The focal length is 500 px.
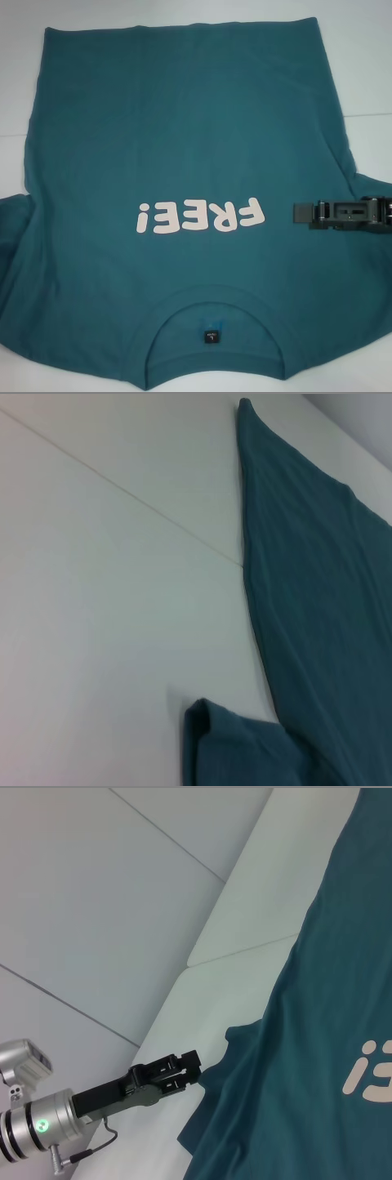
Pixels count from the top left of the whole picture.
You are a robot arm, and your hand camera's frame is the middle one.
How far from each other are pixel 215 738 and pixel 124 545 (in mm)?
121

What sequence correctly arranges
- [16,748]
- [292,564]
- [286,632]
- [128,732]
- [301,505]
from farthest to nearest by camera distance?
[301,505], [292,564], [286,632], [128,732], [16,748]

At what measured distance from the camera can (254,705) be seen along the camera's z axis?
0.280 m

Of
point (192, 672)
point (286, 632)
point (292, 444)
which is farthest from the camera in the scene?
point (292, 444)

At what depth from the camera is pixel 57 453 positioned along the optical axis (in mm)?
304

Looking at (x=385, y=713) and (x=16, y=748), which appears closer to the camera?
(x=16, y=748)

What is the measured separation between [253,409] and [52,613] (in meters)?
0.445

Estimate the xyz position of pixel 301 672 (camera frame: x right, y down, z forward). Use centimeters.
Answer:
(6.5, 5.2, 31.5)

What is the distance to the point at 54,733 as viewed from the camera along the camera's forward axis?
191 mm

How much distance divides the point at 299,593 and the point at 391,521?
39.0cm

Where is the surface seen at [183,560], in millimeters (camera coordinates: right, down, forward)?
(-8, -19, 322)

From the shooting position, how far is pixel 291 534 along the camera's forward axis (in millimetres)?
458

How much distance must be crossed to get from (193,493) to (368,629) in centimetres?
19.2

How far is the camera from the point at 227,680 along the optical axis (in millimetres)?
277

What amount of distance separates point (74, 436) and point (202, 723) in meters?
0.205

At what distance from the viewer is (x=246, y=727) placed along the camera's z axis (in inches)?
10.12

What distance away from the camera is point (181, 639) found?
0.273 meters

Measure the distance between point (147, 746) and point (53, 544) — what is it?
11.2 cm

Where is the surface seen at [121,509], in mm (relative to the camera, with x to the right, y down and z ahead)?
(-47, -51, 312)

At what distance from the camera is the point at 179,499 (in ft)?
1.209

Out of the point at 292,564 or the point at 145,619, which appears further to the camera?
the point at 292,564

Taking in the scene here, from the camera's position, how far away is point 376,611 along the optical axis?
475 millimetres
